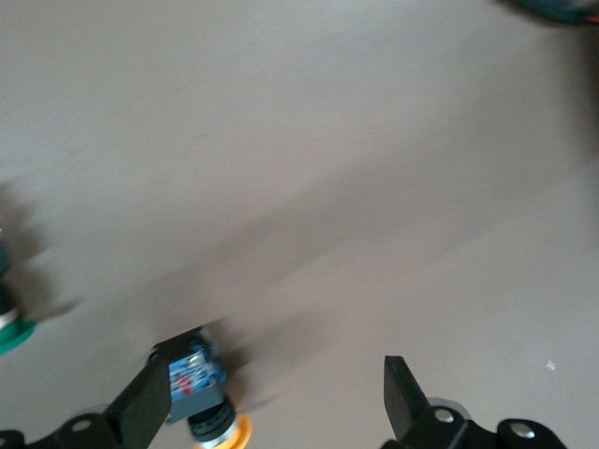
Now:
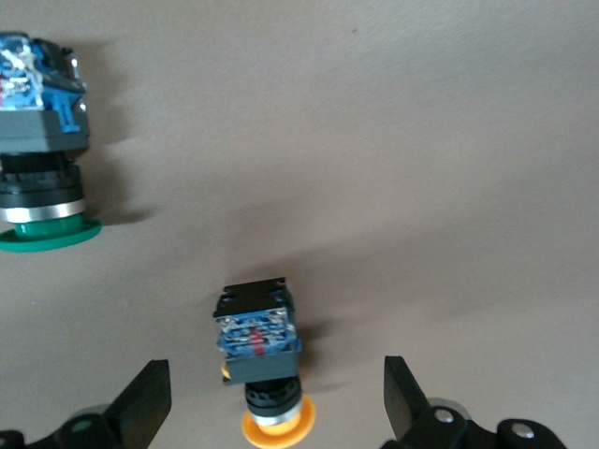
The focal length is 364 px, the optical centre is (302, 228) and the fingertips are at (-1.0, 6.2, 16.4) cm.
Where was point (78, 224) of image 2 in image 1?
[15, 329]
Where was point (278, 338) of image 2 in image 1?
[200, 377]
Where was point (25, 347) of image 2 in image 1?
out of view
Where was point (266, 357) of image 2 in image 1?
[194, 395]
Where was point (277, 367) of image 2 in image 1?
[205, 400]
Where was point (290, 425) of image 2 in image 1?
[230, 441]
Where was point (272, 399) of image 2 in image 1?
[209, 426]
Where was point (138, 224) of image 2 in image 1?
[67, 314]
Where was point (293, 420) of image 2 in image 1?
[232, 436]
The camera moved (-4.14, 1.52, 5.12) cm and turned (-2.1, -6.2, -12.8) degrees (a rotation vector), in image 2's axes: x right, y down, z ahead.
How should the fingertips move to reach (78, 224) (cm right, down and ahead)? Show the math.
Match in image 1: (15, 329)
Lens distortion: small
Corrected for the turn = (15, 329) rotated by (2.1, 6.2, 12.8) degrees = (63, 252)
Parallax in y = 252 − 224 = 28 px
Pixels from centre = 252 − 228 = 24 px
Depth = (focal length × move down − pixels from centre × move ahead) / parallax = (364 × 1.52 − 24 × 5.12) / 28 = (553.28 − 122.88) / 28 = 430.4 / 28 = 15.4 cm
Right of the camera = (x − centre x) × depth / focal length = (78 − 302) × 15.4 / 364 = -9.5 cm
Down from the camera = (y − centre y) × depth / focal length = (224 − 228) × 15.4 / 364 = -0.2 cm
Offset = (right, down, depth) − fingertips = (-9.5, -0.2, 15.4) − (-1.0, 6.2, 16.4) = (-8.5, -6.4, -1.0) cm
Between the fingers? no
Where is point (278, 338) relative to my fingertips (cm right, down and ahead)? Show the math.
Match in image 1: (200, 377)
Lens distortion: small
Corrected for the turn = (200, 377) rotated by (2.1, 6.2, 12.8) degrees = (215, 337)
Parallax in x = 215 − 278 = -63 px
Pixels from centre = 215 − 302 = -87 px
Depth = (focal length × move right − pixels from centre × move ahead) / parallax = (364 × (-4.14) − (-87) × 5.12) / (-63) = (-1506.96 − (-445.44)) / (-63) = -1061.52 / (-63) = 16.8 cm
Right of the camera = (x − centre x) × depth / focal length = (278 − 302) × 16.8 / 364 = -1.1 cm
Down from the camera = (y − centre y) × depth / focal length = (338 − 228) × 16.8 / 364 = 5.1 cm
Offset = (right, down, depth) − fingertips = (-1.1, 5.1, 16.8) − (-1.0, 6.2, 16.4) = (-0.1, -1.1, 0.4) cm
Between the fingers? maybe
